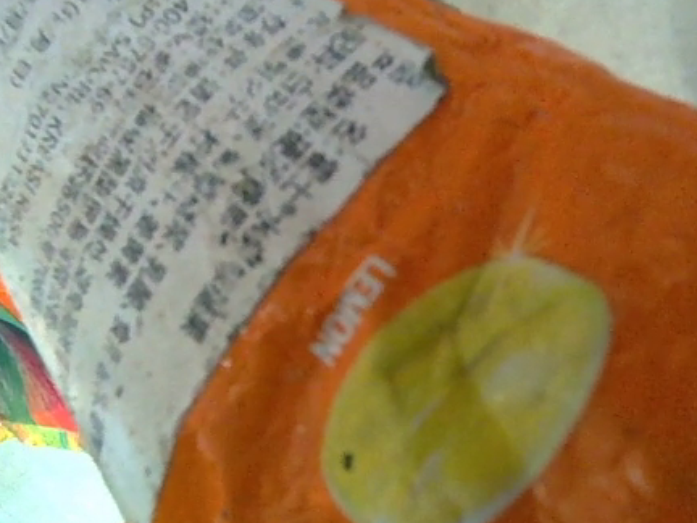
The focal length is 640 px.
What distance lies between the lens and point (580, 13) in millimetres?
72

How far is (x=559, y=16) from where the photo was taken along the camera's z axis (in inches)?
2.90

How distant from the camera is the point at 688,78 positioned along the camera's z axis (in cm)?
7.0

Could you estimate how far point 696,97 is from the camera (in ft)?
0.233

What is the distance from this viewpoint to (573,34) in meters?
0.074

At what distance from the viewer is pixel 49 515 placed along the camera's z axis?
253 mm

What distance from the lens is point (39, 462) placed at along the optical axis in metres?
0.227

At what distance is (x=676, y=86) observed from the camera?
7.1 centimetres

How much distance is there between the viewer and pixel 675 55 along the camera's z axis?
0.070 m
